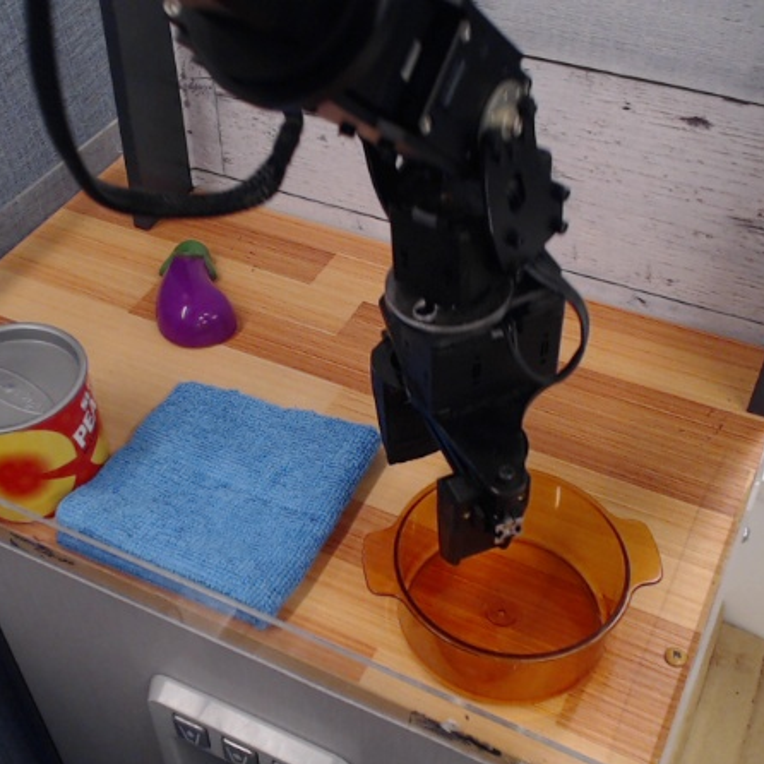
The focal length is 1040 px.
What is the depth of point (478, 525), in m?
0.354
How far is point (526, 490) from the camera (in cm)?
35.0
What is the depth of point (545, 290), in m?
0.322
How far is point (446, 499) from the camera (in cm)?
35.1
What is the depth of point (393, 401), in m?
0.396
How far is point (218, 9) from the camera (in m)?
0.183
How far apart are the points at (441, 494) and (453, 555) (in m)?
0.030
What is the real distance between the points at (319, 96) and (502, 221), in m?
0.092
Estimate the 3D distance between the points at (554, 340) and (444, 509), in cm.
6.9
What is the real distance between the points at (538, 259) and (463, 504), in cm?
8.3
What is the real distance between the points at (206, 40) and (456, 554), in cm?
21.3
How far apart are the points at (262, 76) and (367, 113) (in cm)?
3.6
